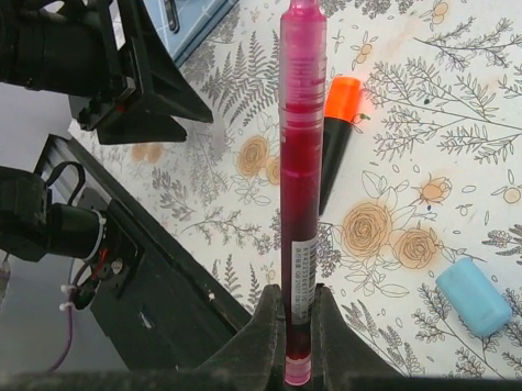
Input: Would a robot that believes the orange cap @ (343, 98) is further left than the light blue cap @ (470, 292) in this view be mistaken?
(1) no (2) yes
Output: (1) no
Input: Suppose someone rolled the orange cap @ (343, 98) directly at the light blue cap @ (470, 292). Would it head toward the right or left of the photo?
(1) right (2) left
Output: (1) right
